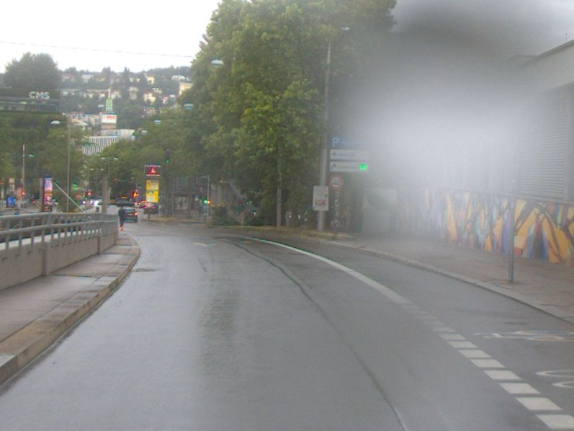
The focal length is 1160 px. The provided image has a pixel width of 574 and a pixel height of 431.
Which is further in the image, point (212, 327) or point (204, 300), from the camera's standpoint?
point (204, 300)

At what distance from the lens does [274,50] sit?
203 ft

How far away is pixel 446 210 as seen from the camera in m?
49.7

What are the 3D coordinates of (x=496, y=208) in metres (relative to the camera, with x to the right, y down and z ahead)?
(6.64, -0.21, 36.61)

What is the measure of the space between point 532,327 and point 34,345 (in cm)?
601

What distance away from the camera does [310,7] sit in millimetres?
58267

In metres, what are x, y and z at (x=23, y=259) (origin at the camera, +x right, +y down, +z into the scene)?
(-4.00, 0.63, 17.87)

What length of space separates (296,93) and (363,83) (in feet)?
11.1

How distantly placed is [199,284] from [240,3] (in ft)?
169

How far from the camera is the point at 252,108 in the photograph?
56.6 m

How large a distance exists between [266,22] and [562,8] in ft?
131

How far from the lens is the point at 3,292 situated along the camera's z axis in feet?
54.8

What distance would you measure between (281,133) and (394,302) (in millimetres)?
39193

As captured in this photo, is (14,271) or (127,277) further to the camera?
(127,277)

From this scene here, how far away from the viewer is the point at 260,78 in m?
59.7

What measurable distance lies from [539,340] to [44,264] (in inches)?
396

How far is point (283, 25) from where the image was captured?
5786 cm

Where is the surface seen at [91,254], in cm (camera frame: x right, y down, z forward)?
(-466, 87, 2796)

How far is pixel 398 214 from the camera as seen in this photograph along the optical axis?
2959 inches

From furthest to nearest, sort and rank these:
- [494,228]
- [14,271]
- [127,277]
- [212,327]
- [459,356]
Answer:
[494,228], [127,277], [14,271], [212,327], [459,356]

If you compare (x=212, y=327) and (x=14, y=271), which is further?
(x=14, y=271)

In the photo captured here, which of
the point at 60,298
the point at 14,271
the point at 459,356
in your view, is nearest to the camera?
the point at 459,356

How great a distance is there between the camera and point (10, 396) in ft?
30.1
